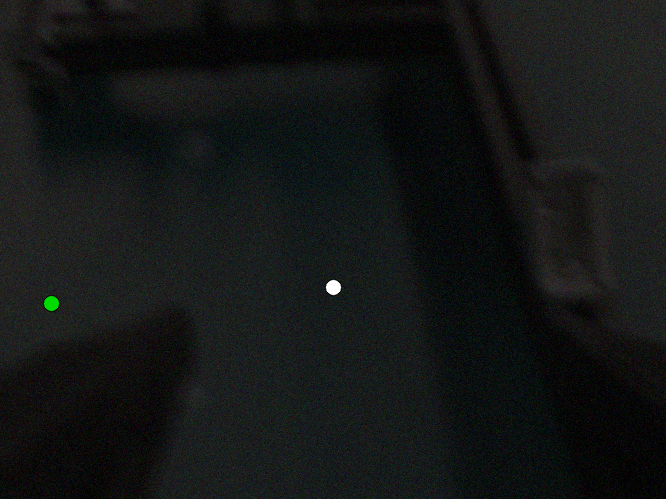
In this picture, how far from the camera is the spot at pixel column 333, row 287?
About 0.34 m

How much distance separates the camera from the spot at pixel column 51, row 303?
About 0.33 m

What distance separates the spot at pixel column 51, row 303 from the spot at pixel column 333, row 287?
About 0.09 m

